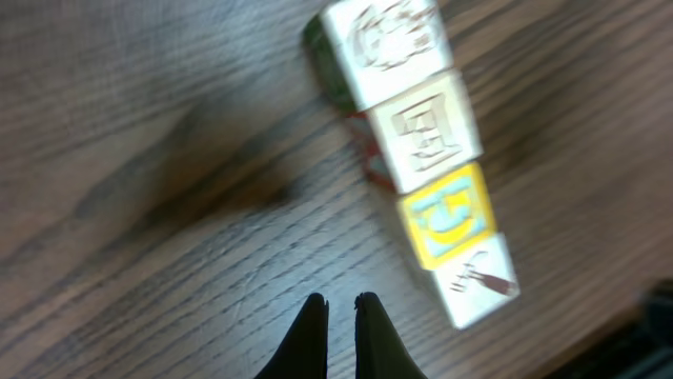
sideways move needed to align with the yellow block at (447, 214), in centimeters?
right: 3.8 centimeters
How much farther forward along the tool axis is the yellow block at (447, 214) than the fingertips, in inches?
1.2 inches
